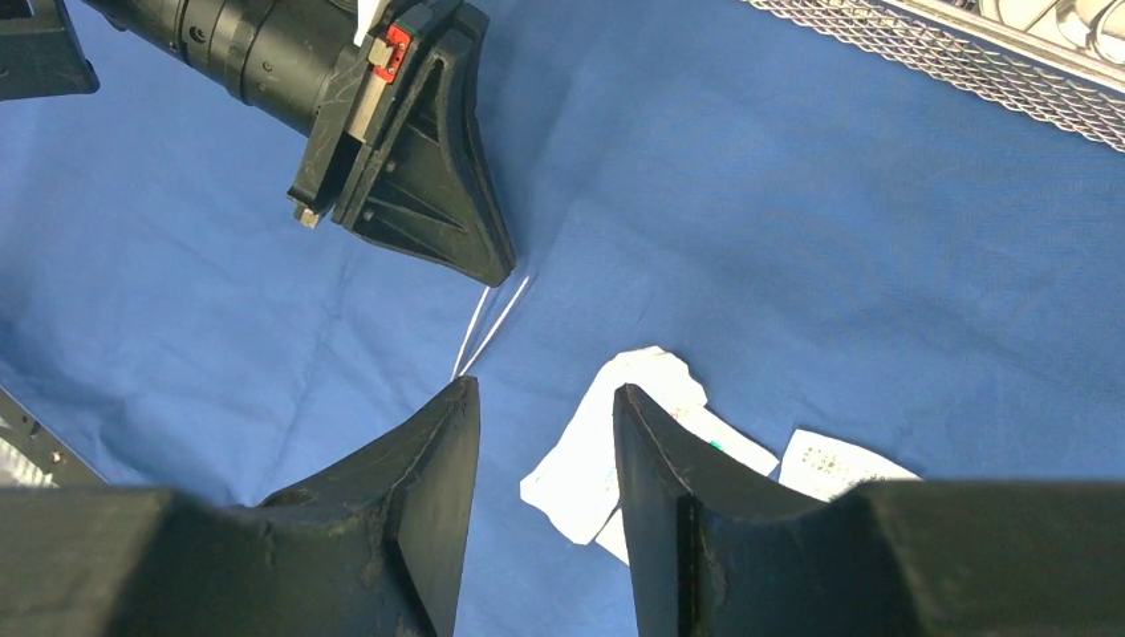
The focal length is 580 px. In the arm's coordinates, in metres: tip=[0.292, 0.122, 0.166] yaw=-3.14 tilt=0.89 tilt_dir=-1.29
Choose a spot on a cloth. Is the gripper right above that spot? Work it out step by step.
Cloth: pixel (791, 215)
Where the gripper would land: (640, 354)
Offset right in the image ≈ 0.069 m
Offset up in the image ≈ 0.066 m
Image right, in the arm's axes = (cos(yaw), sin(yaw)) = (cos(-3.14), sin(-3.14)) = (-1.000, -0.002)
Image up, in the arm's axes = (-sin(yaw), cos(yaw)) = (0.002, -1.000)
Move = offset right × image right + offset up × image up = 0.069 × (-1.000, -0.002) + 0.066 × (0.002, -1.000) = (-0.069, -0.066) m
Target = tip + move = (0.292, 0.122) + (-0.069, -0.066) = (0.223, 0.056) m
Distance to move = √((-0.069)² + (-0.066)²) = 0.095 m
Lined up (within 0.02 m)? 0.095 ≥ 0.02, so no
